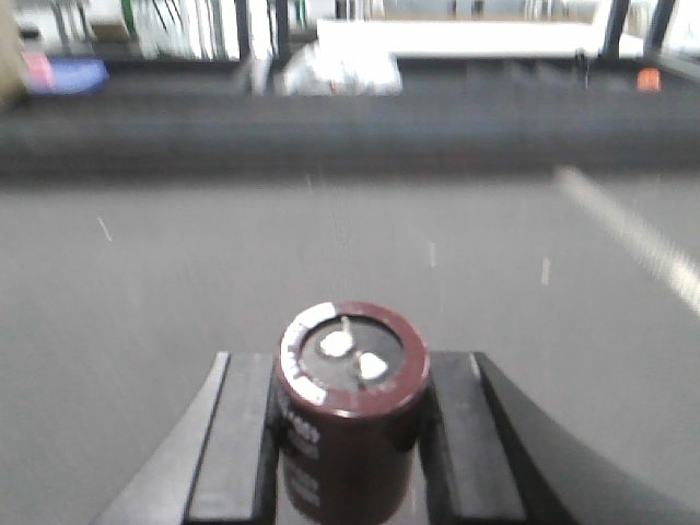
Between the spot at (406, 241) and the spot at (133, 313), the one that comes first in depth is the spot at (133, 313).
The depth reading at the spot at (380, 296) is 43.9 centimeters.
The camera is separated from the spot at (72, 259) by 47.9 centimeters.
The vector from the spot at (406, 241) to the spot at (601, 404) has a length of 23.2 centimeters.
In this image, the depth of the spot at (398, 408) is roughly 9.6 centimeters.
